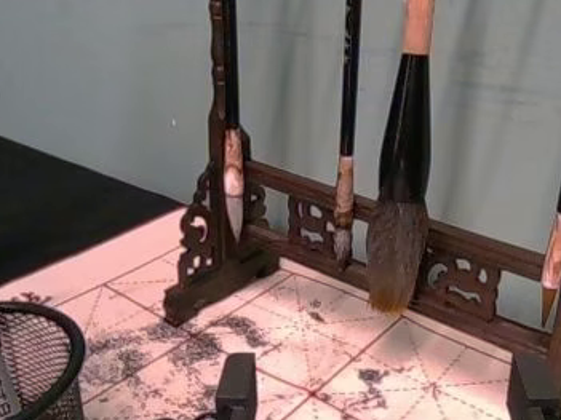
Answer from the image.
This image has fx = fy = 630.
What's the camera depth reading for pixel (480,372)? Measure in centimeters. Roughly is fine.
38
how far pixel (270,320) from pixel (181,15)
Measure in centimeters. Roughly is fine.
29
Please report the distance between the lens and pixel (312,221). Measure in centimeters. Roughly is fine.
40
